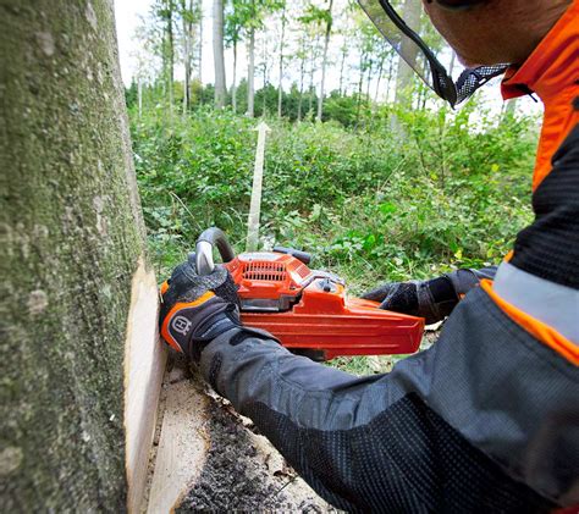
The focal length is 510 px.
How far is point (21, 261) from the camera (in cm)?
48.1
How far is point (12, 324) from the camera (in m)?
0.475
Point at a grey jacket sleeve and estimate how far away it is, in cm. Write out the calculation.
Position in the image: (384, 423)
Endpoints: (204, 375), (552, 503)
Size in the image = √((552 - 204)² + (503 - 375)²) = 371 px
Actual size ≈ 45.0 cm
Depth = focal length · actual size / size in the image = 510 · 45.0 / 371 = 61.9 cm
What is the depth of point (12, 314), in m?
0.475
